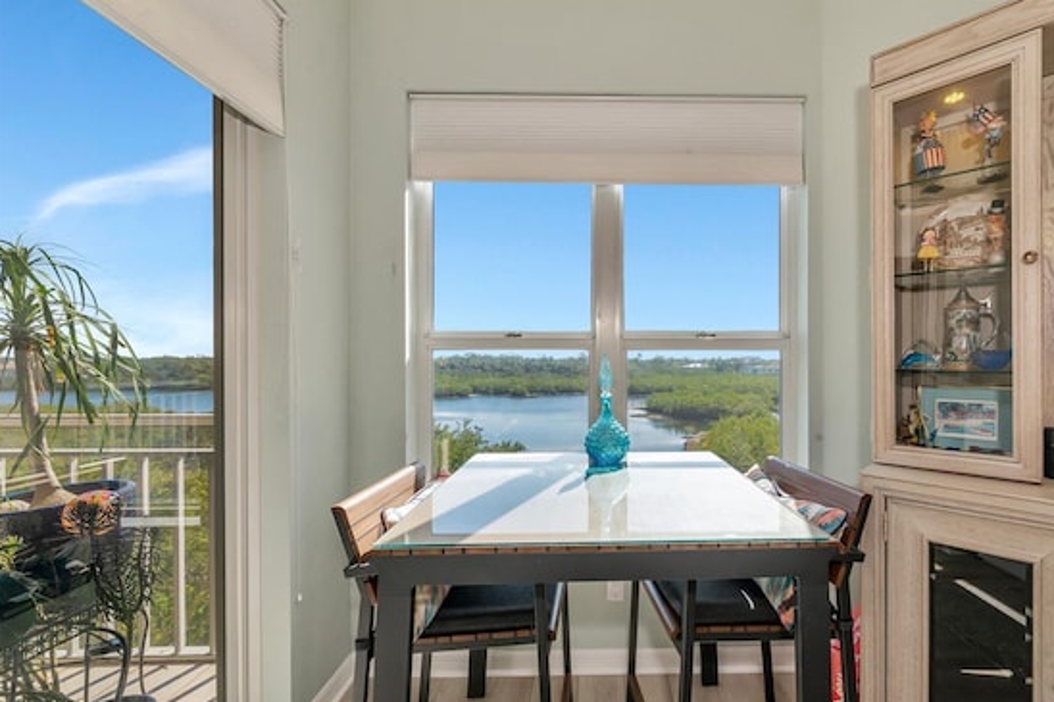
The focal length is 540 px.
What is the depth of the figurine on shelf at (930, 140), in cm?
166.4
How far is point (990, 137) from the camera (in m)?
1.553
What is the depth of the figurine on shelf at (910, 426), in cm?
170.1
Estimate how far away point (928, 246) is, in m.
1.689
